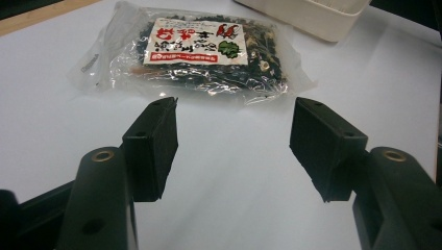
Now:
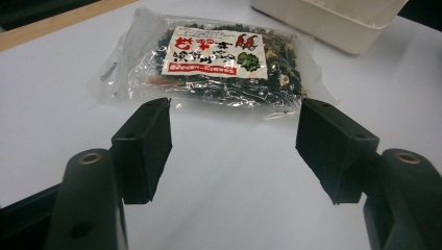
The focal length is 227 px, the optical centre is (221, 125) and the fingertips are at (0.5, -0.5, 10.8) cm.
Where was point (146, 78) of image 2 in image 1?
[128, 68]
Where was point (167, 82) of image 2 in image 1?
[149, 71]
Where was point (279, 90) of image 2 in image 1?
[260, 75]
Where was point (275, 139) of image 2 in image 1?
[259, 124]
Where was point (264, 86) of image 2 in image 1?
[244, 72]
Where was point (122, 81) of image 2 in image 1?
[104, 72]
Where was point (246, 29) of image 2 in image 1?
[227, 20]
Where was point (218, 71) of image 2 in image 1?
[199, 59]
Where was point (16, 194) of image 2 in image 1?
out of view
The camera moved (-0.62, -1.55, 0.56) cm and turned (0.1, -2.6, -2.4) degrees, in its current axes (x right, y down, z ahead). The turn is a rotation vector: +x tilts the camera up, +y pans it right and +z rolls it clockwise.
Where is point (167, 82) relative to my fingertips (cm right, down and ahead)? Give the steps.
Same point in image 1: (149, 71)
Lens distortion: small
With the camera's turn undone = (149, 71) rotated by (-0.1, 2.6, 2.4) degrees = (162, 69)
Parallax in y = 69 - 82 = -13 px
Pixels from centre = 69 - 125 = -56 px
Depth = (focal length × move down - pixels from centre × move ahead) / parallax = (227 × (-1.55) - (-56) × 0.56) / (-13) = (-351.85 - (-31.36)) / (-13) = -320.49 / (-13) = 24.7 cm
Right of the camera = (x - centre x) × depth / focal length = (167 - 221) × 24.7 / 227 = -5.9 cm
Down from the camera = (y - centre y) × depth / focal length = (82 - 125) × 24.7 / 227 = -4.7 cm
Offset = (right, down, depth) - fingertips = (-5.9, -4.7, 24.7) - (0.5, -0.5, 10.8) = (-6.4, -4.2, 13.9) cm
Is that point where the fingertips would close? no
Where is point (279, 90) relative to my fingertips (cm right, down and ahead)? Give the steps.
Same point in image 1: (260, 75)
Lens distortion: small
With the camera's turn undone = (260, 75) rotated by (-0.1, 2.6, 2.4) degrees = (273, 77)
Parallax in y = 77 - 90 = -13 px
Pixels from centre = 77 - 125 = -48 px
Depth = (focal length × move down - pixels from centre × move ahead) / parallax = (227 × (-1.55) - (-48) × 0.56) / (-13) = (-351.85 - (-26.88)) / (-13) = -324.97 / (-13) = 25.0 cm
Right of the camera = (x - centre x) × depth / focal length = (279 - 221) × 25.0 / 227 = 6.4 cm
Down from the camera = (y - centre y) × depth / focal length = (90 - 125) × 25.0 / 227 = -3.9 cm
Offset = (right, down, depth) - fingertips = (6.4, -3.9, 25.0) - (0.5, -0.5, 10.8) = (5.9, -3.4, 14.2) cm
Is that point where the fingertips would close? no
